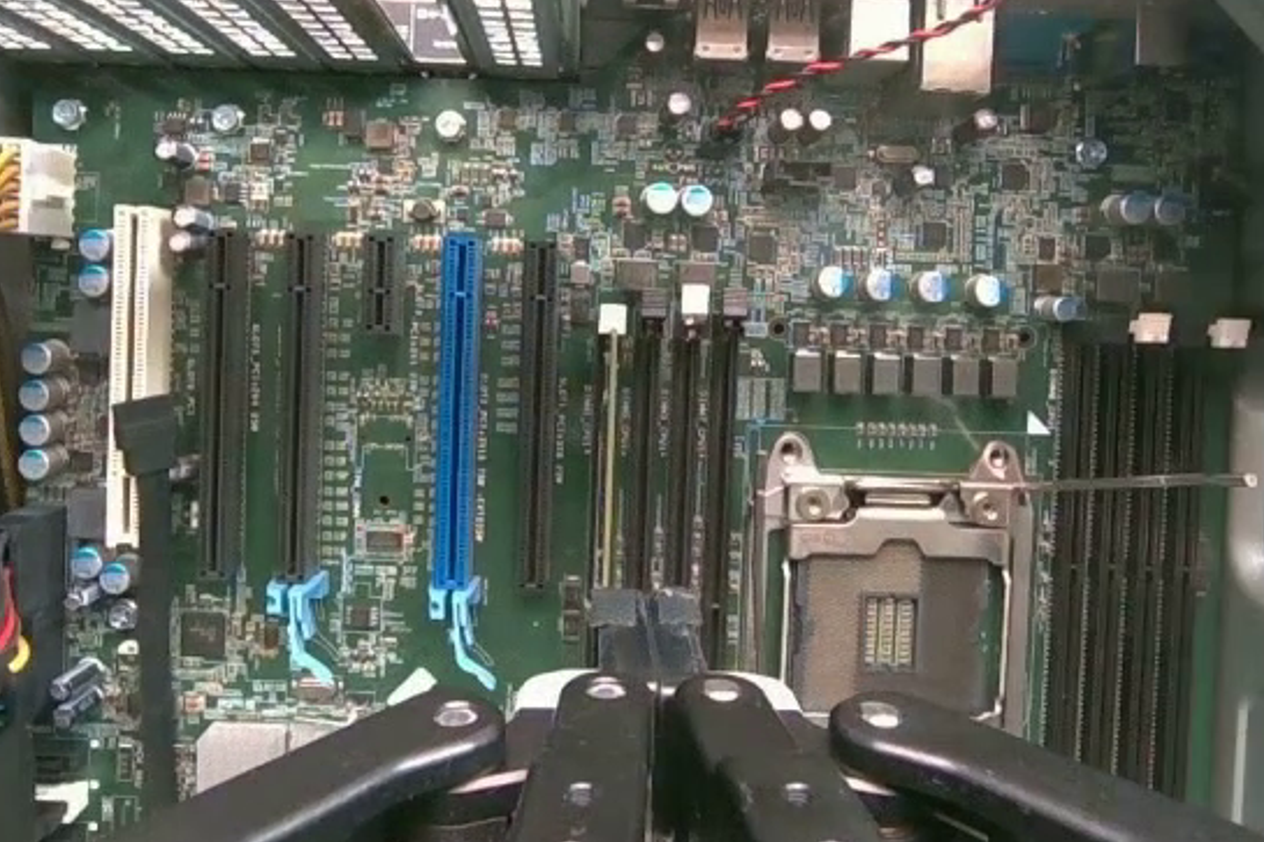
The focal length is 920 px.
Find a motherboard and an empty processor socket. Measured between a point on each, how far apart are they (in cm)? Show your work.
Motherboard: pixel (553, 349), depth ≈ 23.3 cm
Empty processor socket: pixel (891, 583), depth ≈ 24.0 cm
Offset across the image ≈ 10.8 cm
Depth offset = 24.0 − 23.3 = 0.7 cm
Total distance = √(offset across the image² + depth offset²) = √(10.8² + 0.7²) = 10.8 cm
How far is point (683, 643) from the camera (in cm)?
13.2
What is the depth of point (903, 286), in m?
0.242
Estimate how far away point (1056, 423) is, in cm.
24.3
